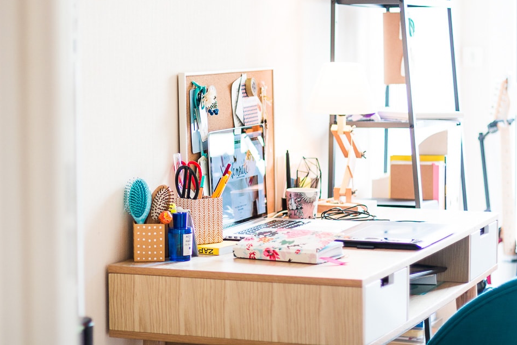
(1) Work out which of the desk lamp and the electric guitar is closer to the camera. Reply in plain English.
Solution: That's the desk lamp.
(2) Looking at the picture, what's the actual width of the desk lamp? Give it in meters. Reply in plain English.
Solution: It measures about 0.18 m.
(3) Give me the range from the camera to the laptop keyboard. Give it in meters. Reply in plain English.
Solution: The laptop keyboard sits about 3.16 m away.
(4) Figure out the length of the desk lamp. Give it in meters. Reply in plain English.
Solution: Maybe 0.41 m.
